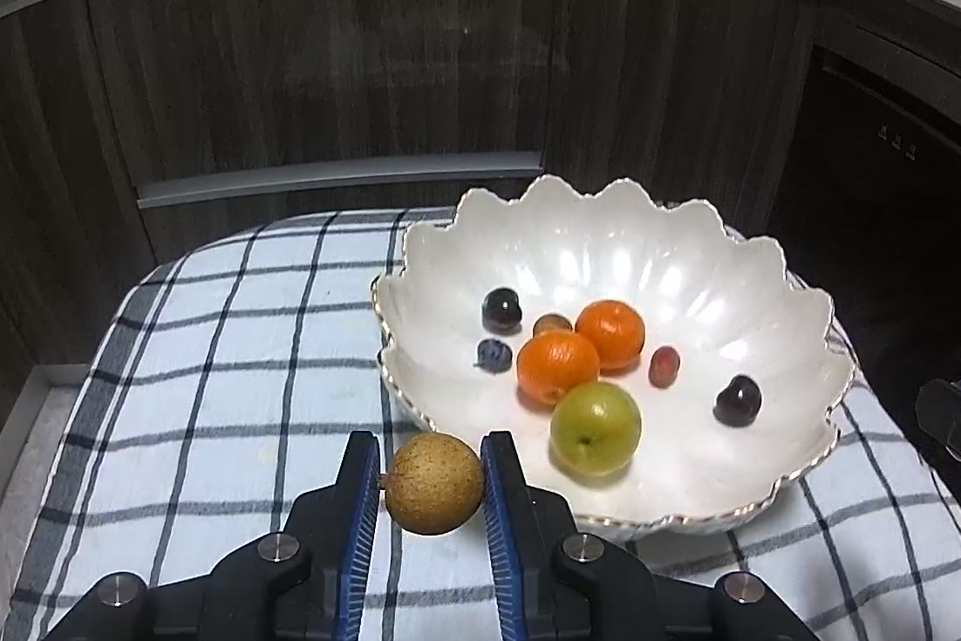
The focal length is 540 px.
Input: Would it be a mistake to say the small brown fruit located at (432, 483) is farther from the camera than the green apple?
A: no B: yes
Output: B
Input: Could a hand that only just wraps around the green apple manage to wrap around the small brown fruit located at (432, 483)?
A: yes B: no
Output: A
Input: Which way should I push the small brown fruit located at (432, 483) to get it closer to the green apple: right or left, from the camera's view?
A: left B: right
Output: B
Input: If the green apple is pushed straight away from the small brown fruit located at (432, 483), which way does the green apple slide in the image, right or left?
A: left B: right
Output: B
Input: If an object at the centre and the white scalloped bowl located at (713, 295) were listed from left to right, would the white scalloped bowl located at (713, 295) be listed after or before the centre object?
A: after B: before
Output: A
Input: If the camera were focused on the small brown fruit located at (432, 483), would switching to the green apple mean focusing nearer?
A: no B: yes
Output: A
